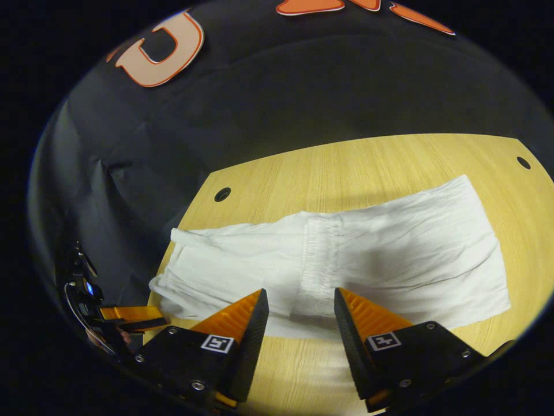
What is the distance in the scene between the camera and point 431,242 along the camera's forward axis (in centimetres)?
16.9

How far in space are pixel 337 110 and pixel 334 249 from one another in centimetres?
32.5

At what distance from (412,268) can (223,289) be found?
283 mm

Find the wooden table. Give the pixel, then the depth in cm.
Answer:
(365,167), 35.0 cm

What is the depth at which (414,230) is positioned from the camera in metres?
0.194

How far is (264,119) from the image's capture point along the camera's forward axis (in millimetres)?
391

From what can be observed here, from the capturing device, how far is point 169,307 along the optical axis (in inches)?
11.52

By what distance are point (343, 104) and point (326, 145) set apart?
14.4 cm

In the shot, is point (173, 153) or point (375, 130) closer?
point (375, 130)

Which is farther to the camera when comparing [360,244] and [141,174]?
[141,174]

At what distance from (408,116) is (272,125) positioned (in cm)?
32.7

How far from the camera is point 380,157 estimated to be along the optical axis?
1.145 ft

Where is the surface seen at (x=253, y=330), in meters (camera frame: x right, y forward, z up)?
(-0.017, 0.092, -0.087)

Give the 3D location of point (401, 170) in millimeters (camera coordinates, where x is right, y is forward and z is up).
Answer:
(249, 304, 89)

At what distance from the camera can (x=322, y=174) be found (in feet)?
1.278

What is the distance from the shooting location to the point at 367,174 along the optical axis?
13.26 inches

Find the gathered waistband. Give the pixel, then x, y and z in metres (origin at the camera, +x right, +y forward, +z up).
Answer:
[321,253], at (0.060, 0.238, -0.071)

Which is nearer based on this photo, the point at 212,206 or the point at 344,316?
the point at 344,316

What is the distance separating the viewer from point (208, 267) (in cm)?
31.6
